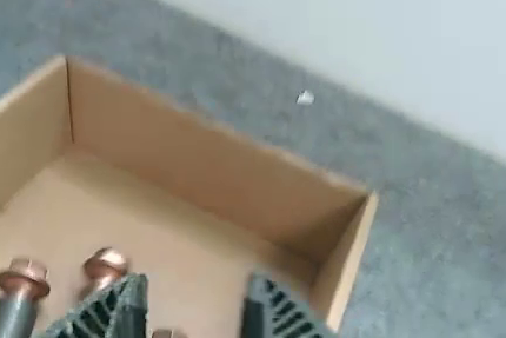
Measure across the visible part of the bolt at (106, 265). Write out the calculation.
Real size: about 1.6 cm
Endpoints: (88, 278), (123, 254)
Size in the image = sqrt((123 - 88)^2 + (278 - 254)^2) = 42 px
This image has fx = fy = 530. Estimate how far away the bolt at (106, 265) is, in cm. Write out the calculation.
Depth = focal length * real size / size in the image = 530 * 1.6 / 42 = 20.2 cm
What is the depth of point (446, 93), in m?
0.318
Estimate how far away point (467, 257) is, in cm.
27.0
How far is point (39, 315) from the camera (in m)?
0.210
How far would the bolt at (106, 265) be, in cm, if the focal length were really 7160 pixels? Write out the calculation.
Depth = focal length * real size / size in the image = 7160 * 1.6 / 42 = 272.8 cm
